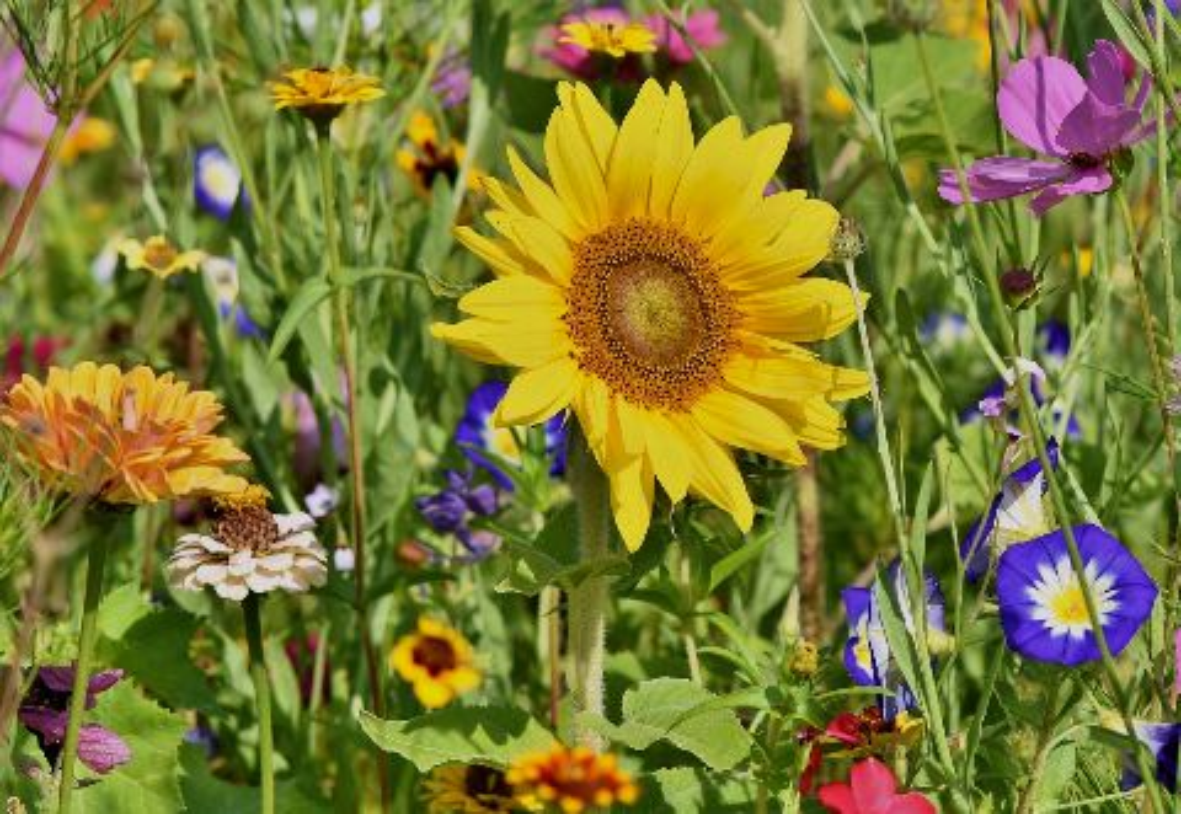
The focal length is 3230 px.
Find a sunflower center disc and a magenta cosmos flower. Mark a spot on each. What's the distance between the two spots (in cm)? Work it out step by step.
Sunflower center disc: pixel (648, 313), depth ≈ 89.4 cm
Magenta cosmos flower: pixel (1059, 131), depth ≈ 89.2 cm
Offset in the image plane ≈ 12.4 cm
Depth offset = 89.4 - 89.2 = 0.2 cm
Straight-line distance = √(offset in the image plane² + depth offset²) = √(12.4² + 0.2²) = 12.4 cm
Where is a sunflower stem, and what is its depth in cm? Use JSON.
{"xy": [589, 591], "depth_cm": 89.6}
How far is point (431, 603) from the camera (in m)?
1.15
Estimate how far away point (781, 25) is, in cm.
116.9
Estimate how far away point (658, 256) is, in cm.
89.4
